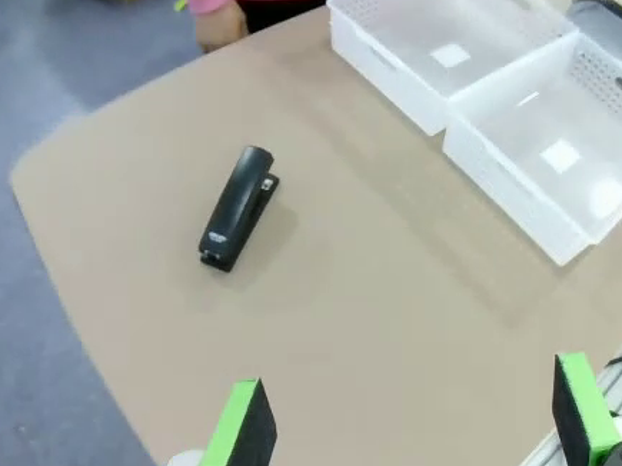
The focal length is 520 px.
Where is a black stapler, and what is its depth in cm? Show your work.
Pixel: (249, 190)
Endpoints: (211, 265), (268, 151)
Size in pixels = √((268 − 211)² + (265 − 151)²) = 127 px
Real size ≈ 12.1 cm
Distance = focal length × real size / size in pixels = 520 × 12.1 / 127 = 49.5 cm
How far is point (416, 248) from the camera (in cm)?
52.7
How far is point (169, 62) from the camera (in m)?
1.884
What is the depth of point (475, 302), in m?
0.504
